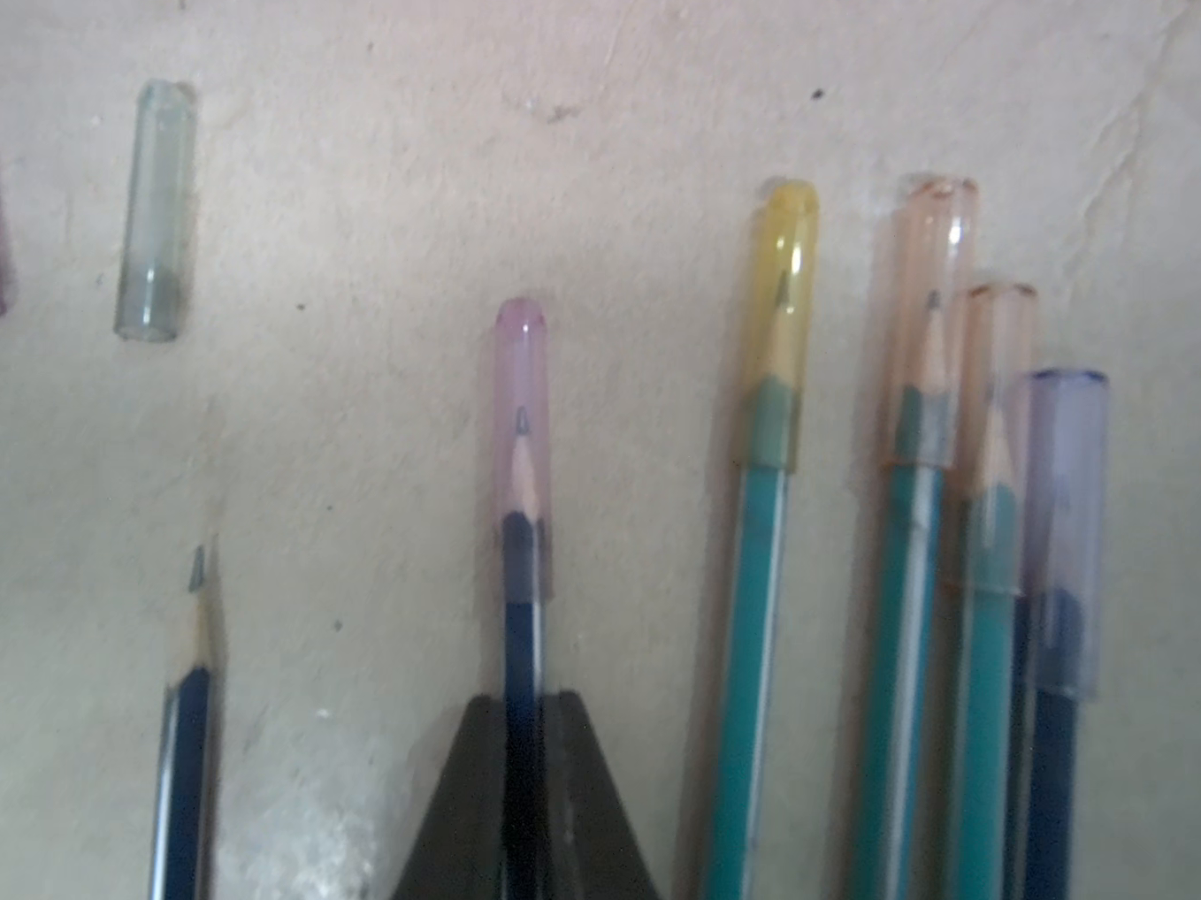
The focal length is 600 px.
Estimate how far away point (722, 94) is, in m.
0.119
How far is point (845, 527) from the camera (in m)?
0.103
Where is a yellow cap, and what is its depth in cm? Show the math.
Position in the image: (778, 319)
Edge pixels: (764, 465), (791, 181)
Apparent span = sqrt((791 - 764)^2 + (465 - 181)^2) = 285 px
Real span ≈ 5.1 cm
Distance from the camera = focal length * real span / apparent span = 600 * 5.1 / 285 = 10.7 cm
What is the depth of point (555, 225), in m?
0.115
